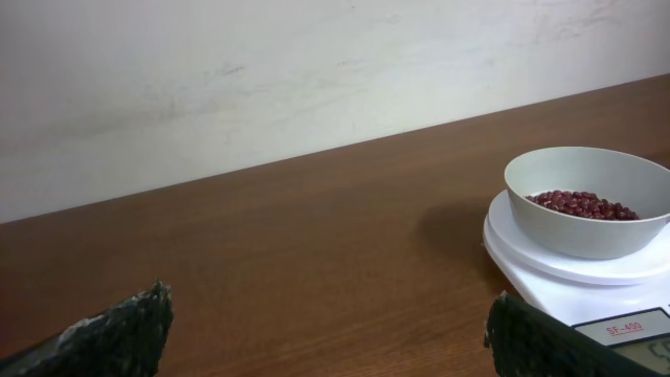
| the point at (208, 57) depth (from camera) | 53.2 centimeters |
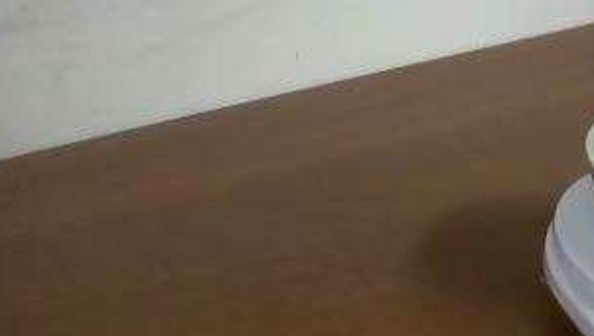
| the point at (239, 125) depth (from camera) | 58.8 centimeters |
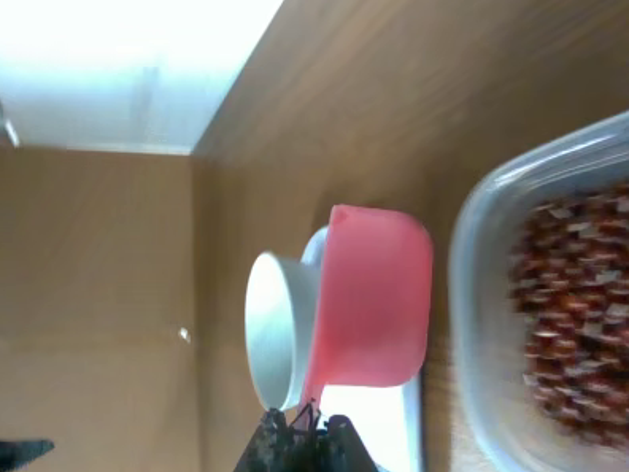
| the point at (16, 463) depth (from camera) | 46.8 centimeters |
